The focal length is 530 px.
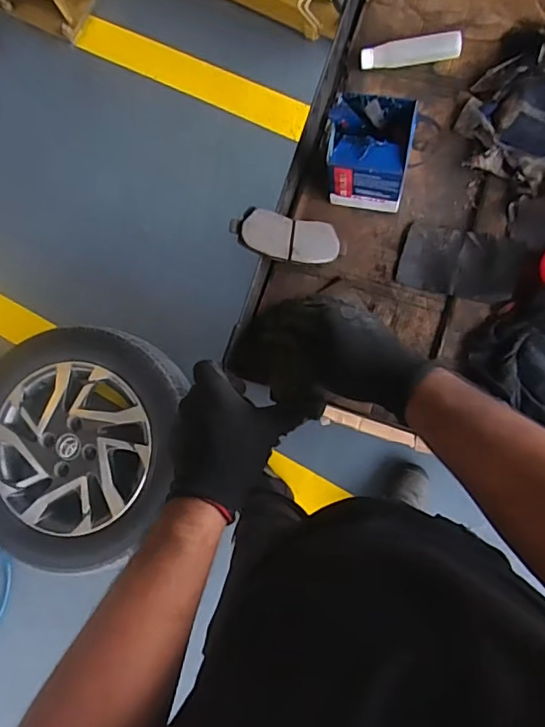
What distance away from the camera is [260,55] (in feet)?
5.797

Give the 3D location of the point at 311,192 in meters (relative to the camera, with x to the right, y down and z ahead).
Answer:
(0.043, -0.191, 0.597)

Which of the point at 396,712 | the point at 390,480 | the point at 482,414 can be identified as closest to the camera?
the point at 396,712

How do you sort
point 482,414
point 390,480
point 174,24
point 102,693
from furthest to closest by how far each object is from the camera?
1. point 174,24
2. point 390,480
3. point 482,414
4. point 102,693

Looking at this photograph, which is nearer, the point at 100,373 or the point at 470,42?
the point at 470,42

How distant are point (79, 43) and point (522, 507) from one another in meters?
2.103

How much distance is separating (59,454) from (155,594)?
40.64 inches

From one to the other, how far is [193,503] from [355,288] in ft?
0.936

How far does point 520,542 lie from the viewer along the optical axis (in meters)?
0.351

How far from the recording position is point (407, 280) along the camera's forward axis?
56.3 cm

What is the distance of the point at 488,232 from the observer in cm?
55.6

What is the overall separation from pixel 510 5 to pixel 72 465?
1.224m

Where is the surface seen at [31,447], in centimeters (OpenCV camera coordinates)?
(-60.8, 21.0, 134.1)

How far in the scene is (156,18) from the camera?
186.3 cm

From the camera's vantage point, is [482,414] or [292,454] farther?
[292,454]

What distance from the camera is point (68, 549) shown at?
4.180 ft

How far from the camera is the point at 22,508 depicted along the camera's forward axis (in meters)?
1.304

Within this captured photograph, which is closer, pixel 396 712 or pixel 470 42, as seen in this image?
pixel 396 712

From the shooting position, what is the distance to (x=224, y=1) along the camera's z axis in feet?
5.816

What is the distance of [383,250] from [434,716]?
0.440 m

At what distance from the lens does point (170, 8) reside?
184.9cm

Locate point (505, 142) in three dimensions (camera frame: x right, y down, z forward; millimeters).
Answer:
(246, -233, 563)

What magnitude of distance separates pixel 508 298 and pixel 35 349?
1.188 metres
